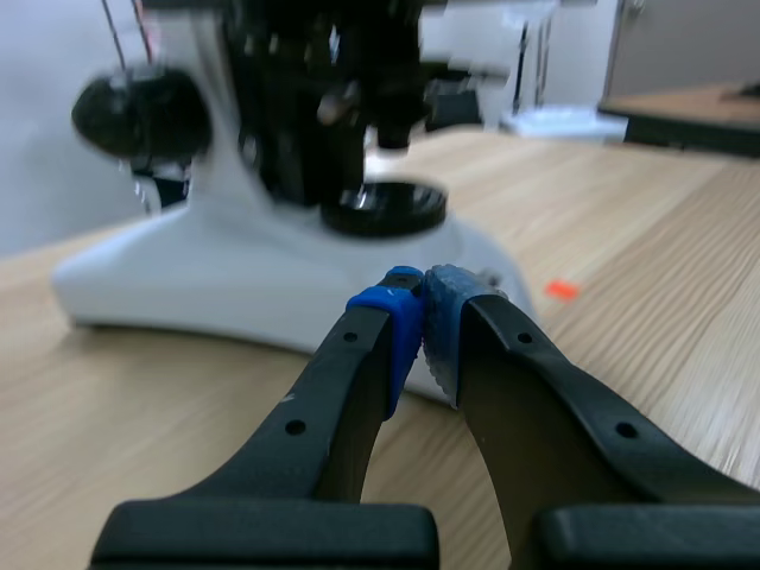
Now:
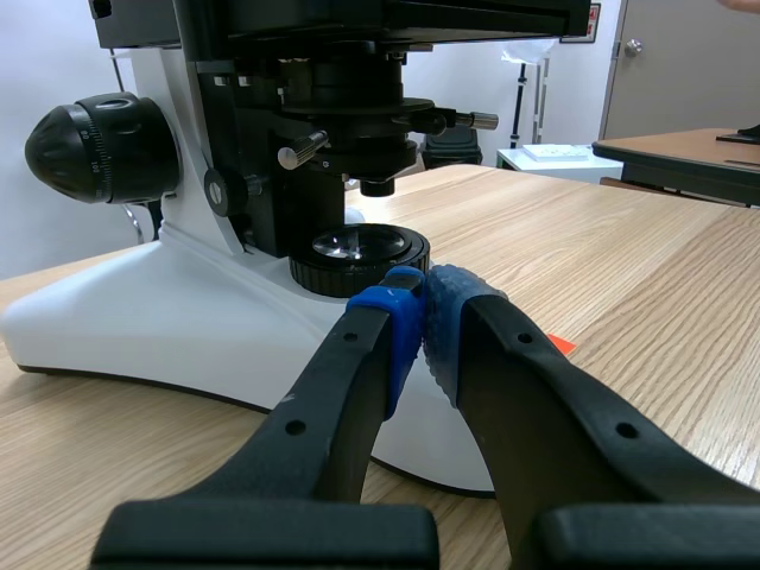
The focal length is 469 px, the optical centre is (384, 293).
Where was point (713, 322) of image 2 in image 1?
[709, 267]
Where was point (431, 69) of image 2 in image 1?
[431, 34]
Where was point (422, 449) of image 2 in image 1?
hidden
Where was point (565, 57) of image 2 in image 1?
[567, 19]
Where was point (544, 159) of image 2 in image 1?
[546, 124]
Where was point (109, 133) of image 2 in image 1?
[146, 101]
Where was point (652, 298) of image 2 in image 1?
[653, 247]
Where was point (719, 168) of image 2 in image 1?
[722, 125]
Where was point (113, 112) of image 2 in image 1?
[149, 82]
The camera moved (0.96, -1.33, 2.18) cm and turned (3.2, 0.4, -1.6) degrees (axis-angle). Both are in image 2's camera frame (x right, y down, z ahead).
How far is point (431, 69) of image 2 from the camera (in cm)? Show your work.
Match in image 1: (431, 34)
Lens distortion: small
Without the rotation = (431, 34) rotated by (-3.2, -0.4, 1.6) degrees = (433, 69)
Disparity in x = 433 - 431 = 2 px, too small to triangulate
Depth ≈ 215.2 cm
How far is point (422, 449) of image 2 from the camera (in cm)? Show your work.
Match in image 1: hidden, so can't triangulate
Depth ≈ 17.5 cm
